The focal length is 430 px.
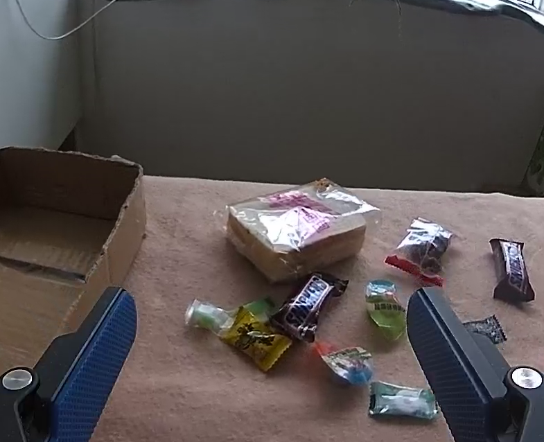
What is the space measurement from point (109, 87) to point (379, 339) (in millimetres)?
740

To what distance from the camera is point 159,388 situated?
251 millimetres

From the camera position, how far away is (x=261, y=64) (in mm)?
791

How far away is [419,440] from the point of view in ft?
0.78

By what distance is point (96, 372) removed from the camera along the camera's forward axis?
3.54 inches

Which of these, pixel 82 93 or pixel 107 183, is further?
pixel 82 93

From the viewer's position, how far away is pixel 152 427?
22.8 cm

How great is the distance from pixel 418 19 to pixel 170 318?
2.458 ft

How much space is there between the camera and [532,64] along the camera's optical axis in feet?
2.68

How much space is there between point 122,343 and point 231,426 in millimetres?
159

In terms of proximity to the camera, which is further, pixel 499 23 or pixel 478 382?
pixel 499 23

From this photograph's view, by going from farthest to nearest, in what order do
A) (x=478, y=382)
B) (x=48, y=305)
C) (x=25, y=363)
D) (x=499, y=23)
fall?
(x=499, y=23), (x=48, y=305), (x=25, y=363), (x=478, y=382)

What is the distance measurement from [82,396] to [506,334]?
0.34 metres

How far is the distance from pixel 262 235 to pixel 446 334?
24.4 centimetres

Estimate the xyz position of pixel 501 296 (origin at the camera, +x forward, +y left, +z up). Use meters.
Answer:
(0.347, -0.209, -0.074)

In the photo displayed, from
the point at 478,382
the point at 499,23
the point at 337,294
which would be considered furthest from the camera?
the point at 499,23

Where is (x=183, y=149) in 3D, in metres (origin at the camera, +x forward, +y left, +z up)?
(0.895, 0.191, 0.151)

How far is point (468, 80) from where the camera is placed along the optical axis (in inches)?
32.94

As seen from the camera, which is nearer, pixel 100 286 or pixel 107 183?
pixel 100 286

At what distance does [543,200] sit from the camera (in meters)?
0.50

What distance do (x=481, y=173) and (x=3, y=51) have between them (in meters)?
1.06

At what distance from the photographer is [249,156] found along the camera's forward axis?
0.91m

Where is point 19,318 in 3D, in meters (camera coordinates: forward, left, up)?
(0.270, 0.185, -0.076)
